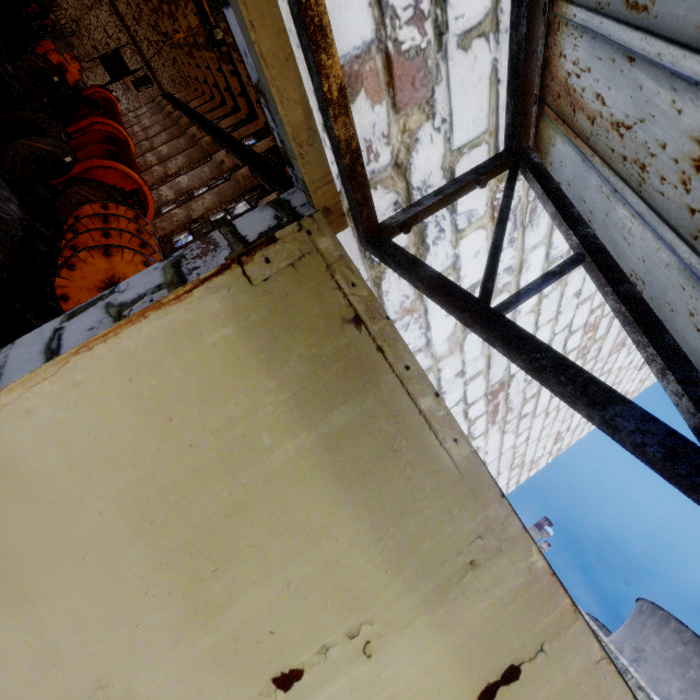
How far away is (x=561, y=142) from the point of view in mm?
1350

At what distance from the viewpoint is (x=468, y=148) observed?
1.62m

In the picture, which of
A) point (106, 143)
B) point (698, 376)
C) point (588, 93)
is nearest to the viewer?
point (698, 376)

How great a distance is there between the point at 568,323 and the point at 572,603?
2.60 meters

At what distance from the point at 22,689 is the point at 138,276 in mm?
1471

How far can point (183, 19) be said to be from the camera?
95.9ft

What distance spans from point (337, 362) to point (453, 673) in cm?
119

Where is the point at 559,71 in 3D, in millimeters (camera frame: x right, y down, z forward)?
(764, -1016, 1277)

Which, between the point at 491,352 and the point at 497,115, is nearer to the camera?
the point at 497,115

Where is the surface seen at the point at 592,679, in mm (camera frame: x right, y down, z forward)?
(904, 1230, 1306)

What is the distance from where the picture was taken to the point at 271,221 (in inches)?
58.4

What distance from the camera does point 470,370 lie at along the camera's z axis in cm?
290

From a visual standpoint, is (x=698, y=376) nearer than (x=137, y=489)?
Yes

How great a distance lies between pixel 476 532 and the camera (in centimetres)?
132

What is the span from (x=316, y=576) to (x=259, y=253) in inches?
47.5

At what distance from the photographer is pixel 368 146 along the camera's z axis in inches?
54.4

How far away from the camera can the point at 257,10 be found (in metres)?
0.99

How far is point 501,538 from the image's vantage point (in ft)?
4.35

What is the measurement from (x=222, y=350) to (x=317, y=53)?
3.29ft

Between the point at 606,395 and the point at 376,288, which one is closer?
the point at 606,395

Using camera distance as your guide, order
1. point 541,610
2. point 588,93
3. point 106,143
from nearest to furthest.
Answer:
point 588,93
point 541,610
point 106,143

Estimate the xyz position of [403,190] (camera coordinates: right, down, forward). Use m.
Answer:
(0.24, -0.72, 1.58)

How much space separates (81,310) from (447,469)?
1.62m
